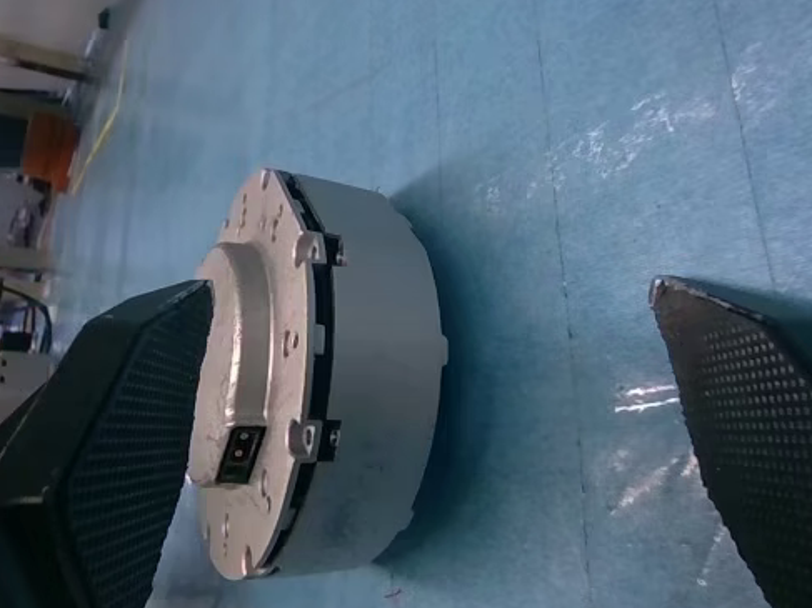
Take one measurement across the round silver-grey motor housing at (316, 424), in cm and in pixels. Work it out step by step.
Actual size ≈ 8.4 cm
Endpoints: (310, 572), (327, 182)
Size in pixels = √((327 - 310)² + (572 - 182)²) = 390 px
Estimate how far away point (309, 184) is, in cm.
15.0
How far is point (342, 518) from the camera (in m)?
0.13
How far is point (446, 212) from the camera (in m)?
0.17
